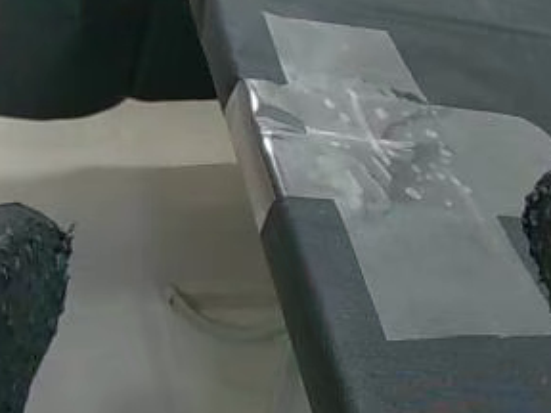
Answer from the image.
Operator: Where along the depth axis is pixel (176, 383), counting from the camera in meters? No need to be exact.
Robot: 0.97
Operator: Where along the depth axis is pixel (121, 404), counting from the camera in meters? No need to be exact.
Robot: 0.93
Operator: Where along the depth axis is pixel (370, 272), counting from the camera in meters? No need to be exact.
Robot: 0.22
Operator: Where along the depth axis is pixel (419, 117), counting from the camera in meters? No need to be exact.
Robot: 0.29
